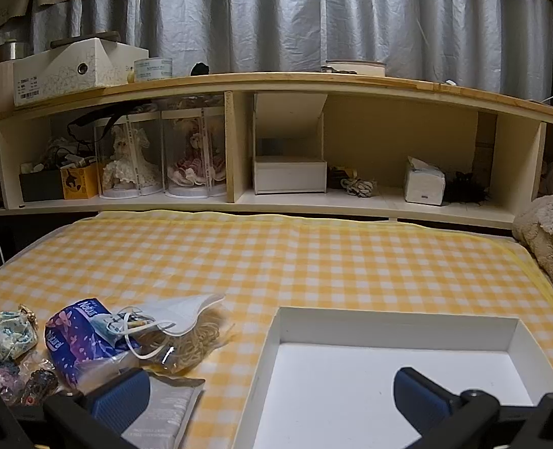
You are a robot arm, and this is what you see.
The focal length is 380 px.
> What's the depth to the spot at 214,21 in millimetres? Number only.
998
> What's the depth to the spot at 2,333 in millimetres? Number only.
366
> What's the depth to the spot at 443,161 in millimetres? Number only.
969
